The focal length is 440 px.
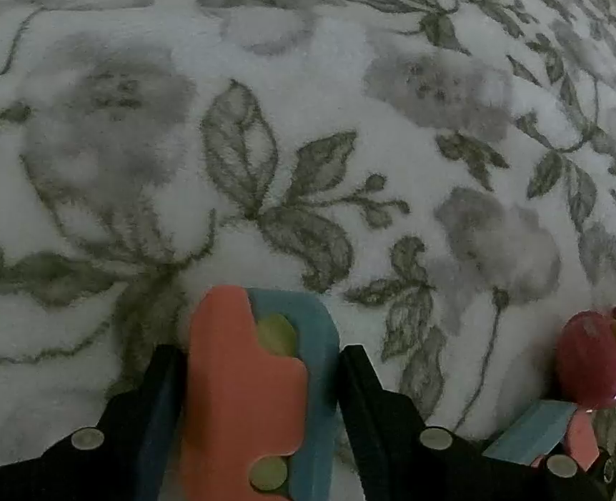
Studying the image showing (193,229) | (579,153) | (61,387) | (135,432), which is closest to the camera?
(135,432)

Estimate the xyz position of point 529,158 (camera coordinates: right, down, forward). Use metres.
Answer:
(0.102, -0.041, 0.179)

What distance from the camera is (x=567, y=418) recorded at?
136 millimetres

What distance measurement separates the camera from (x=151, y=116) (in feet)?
0.45

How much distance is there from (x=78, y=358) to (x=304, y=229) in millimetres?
81

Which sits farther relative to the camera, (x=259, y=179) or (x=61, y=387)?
(x=259, y=179)

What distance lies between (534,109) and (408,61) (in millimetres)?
70

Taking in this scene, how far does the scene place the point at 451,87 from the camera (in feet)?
0.57

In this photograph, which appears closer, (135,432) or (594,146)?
(135,432)

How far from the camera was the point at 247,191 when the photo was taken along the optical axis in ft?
0.46

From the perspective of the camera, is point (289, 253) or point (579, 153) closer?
point (289, 253)

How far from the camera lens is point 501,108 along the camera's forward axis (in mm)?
180

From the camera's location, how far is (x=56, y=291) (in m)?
0.12

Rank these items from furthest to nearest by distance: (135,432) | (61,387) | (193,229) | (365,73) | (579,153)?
(579,153) → (365,73) → (193,229) → (61,387) → (135,432)

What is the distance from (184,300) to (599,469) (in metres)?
0.18

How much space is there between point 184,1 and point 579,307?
0.22 m

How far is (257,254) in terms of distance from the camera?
0.14 m

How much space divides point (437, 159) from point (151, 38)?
118 mm

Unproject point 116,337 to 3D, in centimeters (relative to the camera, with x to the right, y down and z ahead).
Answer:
(-5.5, 2.6, 11.7)

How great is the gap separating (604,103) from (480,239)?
0.16m

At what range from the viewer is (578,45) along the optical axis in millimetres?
235

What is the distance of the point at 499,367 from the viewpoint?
153 mm

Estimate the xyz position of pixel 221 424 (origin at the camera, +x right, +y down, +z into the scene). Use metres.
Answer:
(-0.020, 0.042, 0.099)
